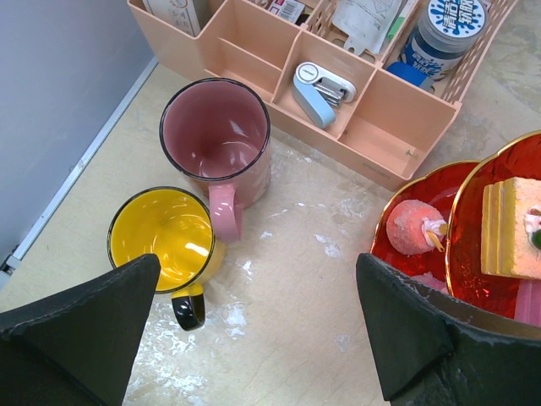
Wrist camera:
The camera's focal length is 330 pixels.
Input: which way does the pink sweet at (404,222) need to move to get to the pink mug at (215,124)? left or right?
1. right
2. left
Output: 2.
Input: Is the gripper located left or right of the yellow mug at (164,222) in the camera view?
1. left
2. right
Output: 2.
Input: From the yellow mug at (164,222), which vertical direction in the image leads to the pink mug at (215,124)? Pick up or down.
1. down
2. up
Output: 2.
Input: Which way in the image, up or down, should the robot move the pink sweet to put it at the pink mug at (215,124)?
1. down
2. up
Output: 2.
